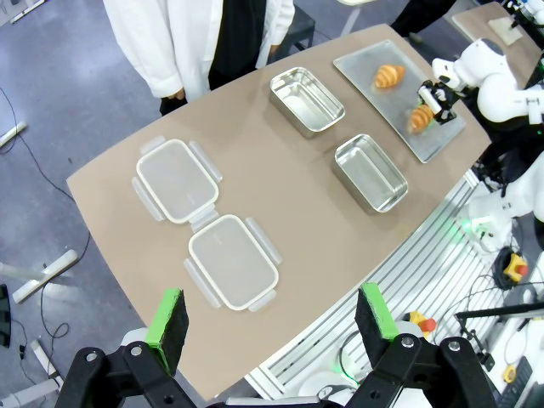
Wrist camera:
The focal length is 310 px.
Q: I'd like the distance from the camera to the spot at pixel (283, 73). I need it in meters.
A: 0.736 m.
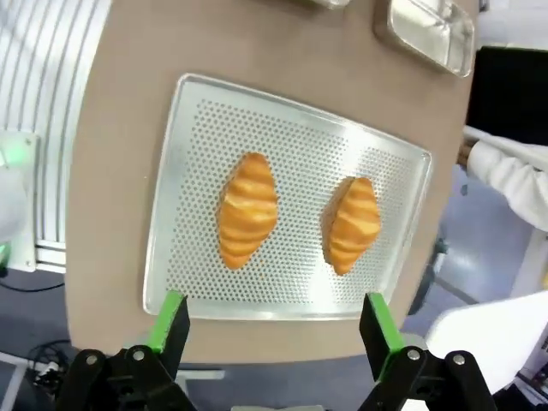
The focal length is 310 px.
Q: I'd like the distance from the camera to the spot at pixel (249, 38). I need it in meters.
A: 0.343 m.
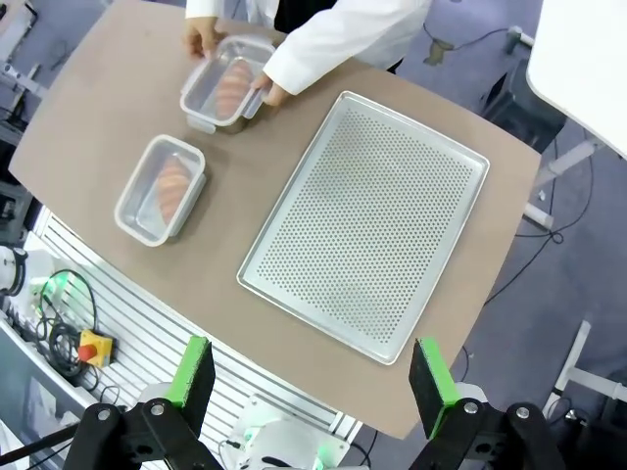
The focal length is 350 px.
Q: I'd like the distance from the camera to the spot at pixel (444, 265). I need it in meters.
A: 0.571 m.
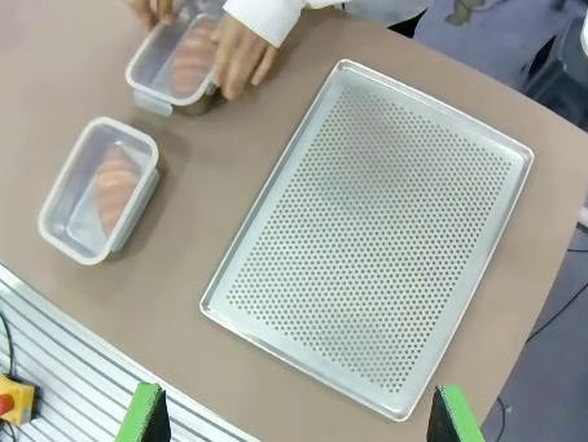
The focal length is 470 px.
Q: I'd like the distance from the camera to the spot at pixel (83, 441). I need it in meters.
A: 0.730 m.
